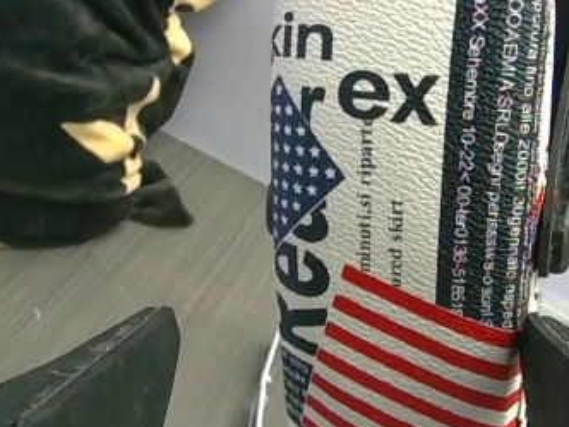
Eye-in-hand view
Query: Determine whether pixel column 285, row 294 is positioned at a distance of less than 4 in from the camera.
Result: No
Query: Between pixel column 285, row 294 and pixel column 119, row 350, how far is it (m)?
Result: Somewhere around 0.055 m.
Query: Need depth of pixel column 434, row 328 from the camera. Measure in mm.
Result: Pixel column 434, row 328 sits about 145 mm away.
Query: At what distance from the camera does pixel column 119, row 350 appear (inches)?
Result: Depth: 4.5 in.
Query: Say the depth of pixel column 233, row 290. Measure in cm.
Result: Roughly 71.7 cm.
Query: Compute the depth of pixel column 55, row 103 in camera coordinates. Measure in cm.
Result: Somewhere near 59.4 cm.
